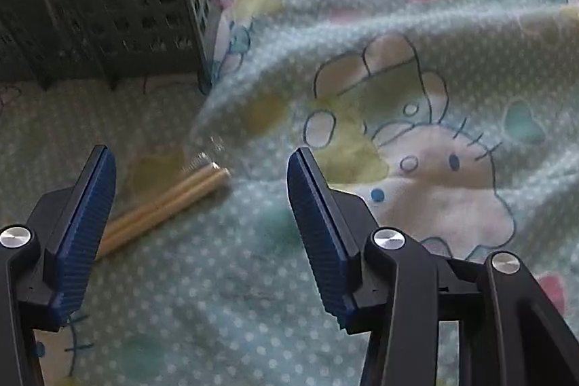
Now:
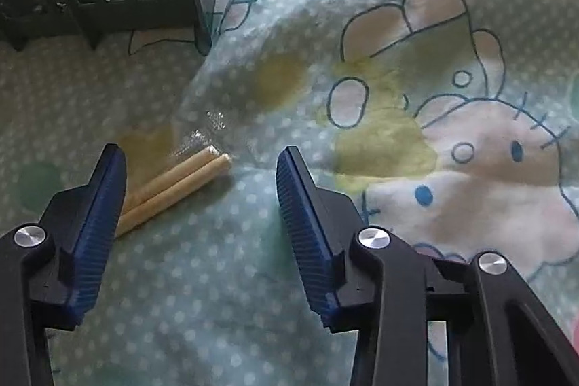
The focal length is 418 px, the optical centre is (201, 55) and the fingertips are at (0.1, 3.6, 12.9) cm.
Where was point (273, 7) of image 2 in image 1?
[261, 56]
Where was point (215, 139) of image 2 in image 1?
[217, 158]
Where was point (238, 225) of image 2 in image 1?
[236, 221]
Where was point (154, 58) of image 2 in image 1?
[165, 97]
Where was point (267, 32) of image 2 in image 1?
[256, 77]
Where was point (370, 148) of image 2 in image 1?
[337, 162]
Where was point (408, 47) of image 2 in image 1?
[367, 86]
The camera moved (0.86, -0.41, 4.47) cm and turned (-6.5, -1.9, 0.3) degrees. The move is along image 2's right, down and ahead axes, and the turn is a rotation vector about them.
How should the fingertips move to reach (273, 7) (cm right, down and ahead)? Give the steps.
Same point in image 1: (261, 56)
Lens distortion: small
Without the rotation = (261, 56) rotated by (6.5, 1.9, -0.3) degrees = (276, 8)
Disparity in x = 276 - 273 = 3 px, too small to triangulate
Depth: about 17.0 cm
Right of the camera = (x - centre x) * depth / focal length = (273 - 201) * 17.0 / 418 = 2.9 cm
Down from the camera = (y - centre y) * depth / focal length = (7 - 55) * 17.0 / 418 = -2.0 cm
Offset = (right, down, depth) - fingertips = (2.9, -2.0, 17.0) - (0.1, 3.6, 12.9) = (2.8, -5.6, 4.1) cm
Between the fingers? no
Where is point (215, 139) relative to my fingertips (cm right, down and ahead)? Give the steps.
Same point in image 1: (217, 158)
Lens distortion: small
Without the rotation = (217, 158) rotated by (6.5, 1.9, -0.3) degrees = (231, 109)
Disparity in y = 109 - 139 = -30 px
Pixels from centre = 109 - 55 = 54 px
Depth = (focal length * move down - pixels from centre * move ahead) / disparity = (418 * (-0.41) - 54 * 4.47) / (-30) = (-171.38 - 241.38) / (-30) = -412.76 / (-30) = 13.8 cm
Right of the camera = (x - centre x) * depth / focal length = (215 - 201) * 13.8 / 418 = 0.5 cm
Down from the camera = (y - centre y) * depth / focal length = (139 - 55) * 13.8 / 418 = 2.8 cm
Offset = (right, down, depth) - fingertips = (0.5, 2.8, 13.8) - (0.1, 3.6, 12.9) = (0.4, -0.8, 0.9) cm
Between the fingers? maybe
